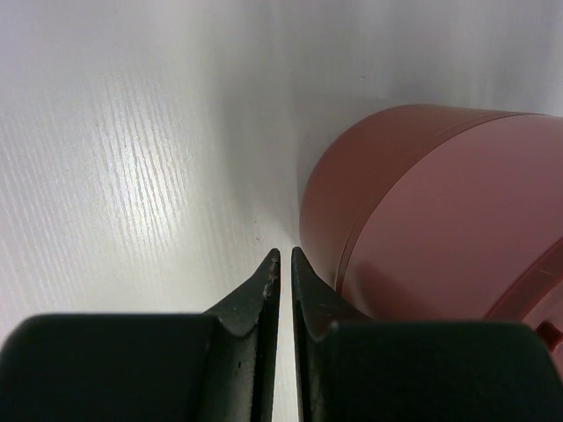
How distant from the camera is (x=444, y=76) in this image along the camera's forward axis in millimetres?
222

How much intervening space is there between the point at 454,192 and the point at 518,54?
18.3 cm

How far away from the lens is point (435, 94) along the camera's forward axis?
8.85 inches

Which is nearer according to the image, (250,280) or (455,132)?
(250,280)

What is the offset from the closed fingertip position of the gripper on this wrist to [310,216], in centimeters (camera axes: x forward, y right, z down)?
(5.9, 1.6, -1.6)

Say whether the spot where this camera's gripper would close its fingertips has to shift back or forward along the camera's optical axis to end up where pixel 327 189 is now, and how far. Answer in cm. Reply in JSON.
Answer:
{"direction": "forward", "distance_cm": 4.2}

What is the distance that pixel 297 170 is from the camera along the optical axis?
223mm

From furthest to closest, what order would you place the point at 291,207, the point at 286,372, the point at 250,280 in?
1. the point at 286,372
2. the point at 291,207
3. the point at 250,280

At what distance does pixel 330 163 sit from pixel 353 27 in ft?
0.263

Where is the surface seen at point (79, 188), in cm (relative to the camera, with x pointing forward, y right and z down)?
(19.8, -12.0, -1.4)

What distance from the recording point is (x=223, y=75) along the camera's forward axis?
193 millimetres

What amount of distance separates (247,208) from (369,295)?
12.1 centimetres

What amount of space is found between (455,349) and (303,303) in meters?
0.057

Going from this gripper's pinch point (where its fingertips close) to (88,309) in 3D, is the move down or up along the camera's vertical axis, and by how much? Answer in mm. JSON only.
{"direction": "down", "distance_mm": 46}

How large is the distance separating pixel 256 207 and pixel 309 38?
10.6 centimetres

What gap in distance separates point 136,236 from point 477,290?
0.626 feet

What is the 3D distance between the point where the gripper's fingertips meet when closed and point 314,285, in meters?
0.049

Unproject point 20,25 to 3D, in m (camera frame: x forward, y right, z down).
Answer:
(0.165, -0.128, -0.091)

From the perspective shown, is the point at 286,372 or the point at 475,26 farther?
the point at 286,372

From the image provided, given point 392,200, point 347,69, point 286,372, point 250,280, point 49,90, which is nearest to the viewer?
point 250,280

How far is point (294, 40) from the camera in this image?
194 mm

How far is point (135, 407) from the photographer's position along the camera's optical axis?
1.16 inches

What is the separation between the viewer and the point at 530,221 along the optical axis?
9.0 cm

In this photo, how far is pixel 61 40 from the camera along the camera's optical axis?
171 millimetres

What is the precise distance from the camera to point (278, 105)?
0.673ft

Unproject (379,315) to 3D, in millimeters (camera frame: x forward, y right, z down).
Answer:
(116, 31, 35)

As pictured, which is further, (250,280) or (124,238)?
(124,238)
